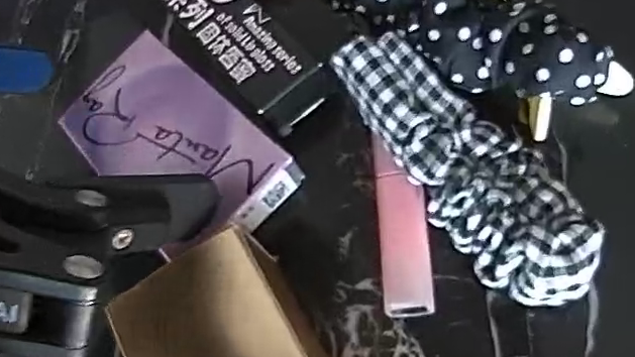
Prompt: If y increases upward from the bottom of the image, is the y of the black polka-dot scrunchie at (489,43) minus the y of the black-and-white checked scrunchie at (494,194) positive or negative?
Response: positive

Prompt: Sweeping your gaze down the frame from its upper edge, which would you notice first, the black-and-white checked scrunchie at (494,194) or the black polka-dot scrunchie at (489,43)?
Response: the black polka-dot scrunchie

